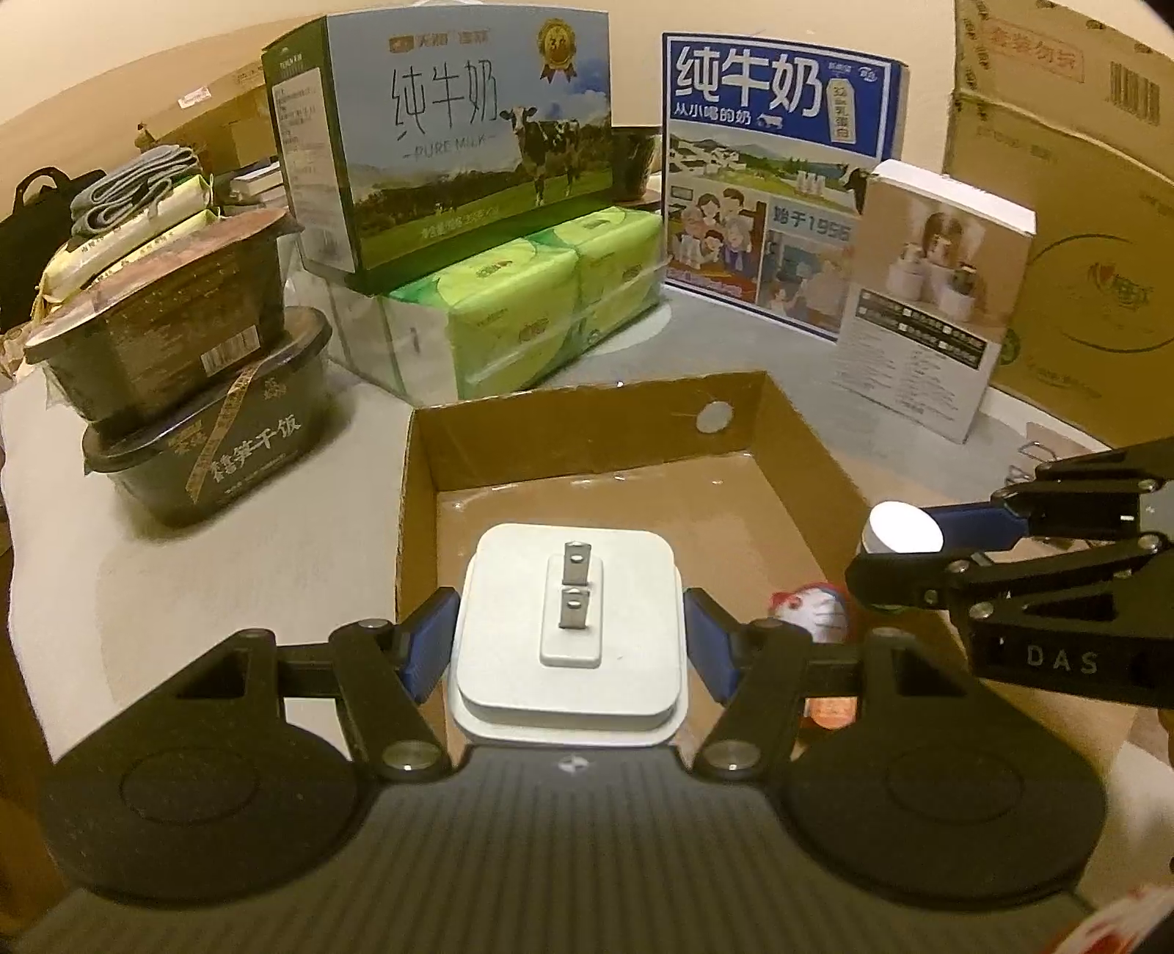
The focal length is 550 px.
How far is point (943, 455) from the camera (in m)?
0.35
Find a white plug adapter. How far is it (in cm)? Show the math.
Location: (569, 647)
Endpoints: (456, 631), (685, 639)
Size in the image = sqrt((685 - 456)^2 + (639 - 631)^2) = 229 px
Physical size ≈ 5.4 cm
Depth = focal length * physical size / size in the image = 550 * 5.4 / 229 = 13.0 cm
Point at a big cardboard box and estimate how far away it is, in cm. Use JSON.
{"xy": [756, 511], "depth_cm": 31.2}
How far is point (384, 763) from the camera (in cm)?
5.7
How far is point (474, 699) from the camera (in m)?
0.11
